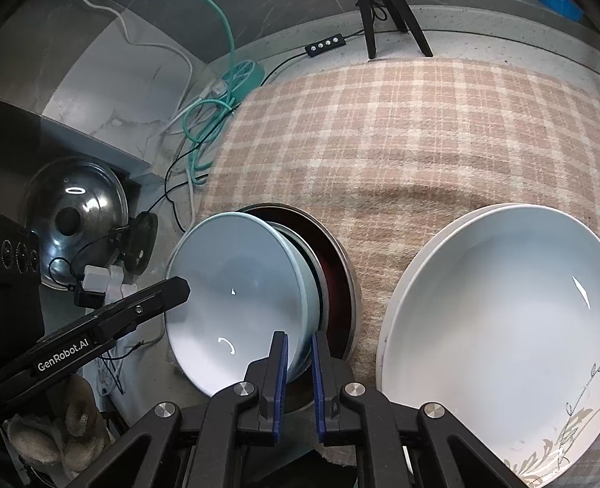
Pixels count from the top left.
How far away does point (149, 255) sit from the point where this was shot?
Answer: 43.3 centimetres
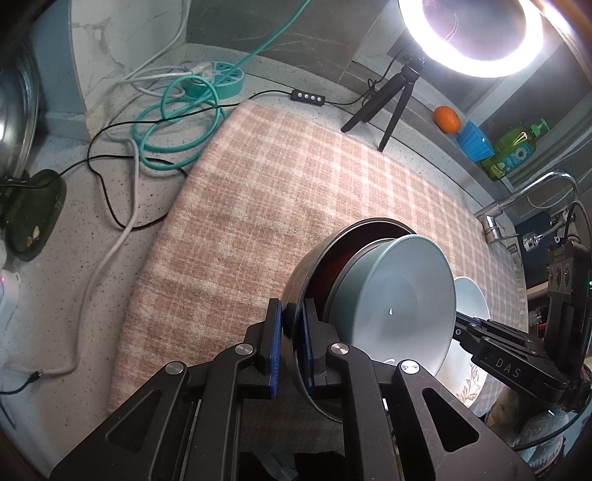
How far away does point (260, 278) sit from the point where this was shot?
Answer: 20.9 centimetres
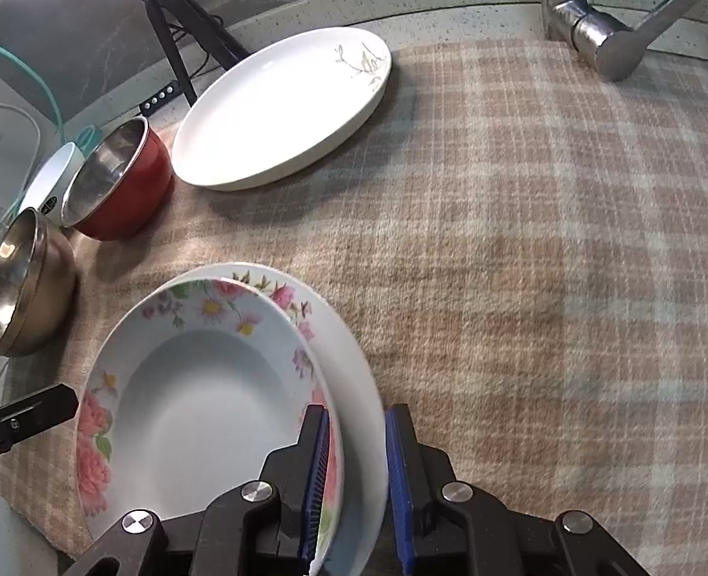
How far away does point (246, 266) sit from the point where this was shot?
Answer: 20.3 centimetres
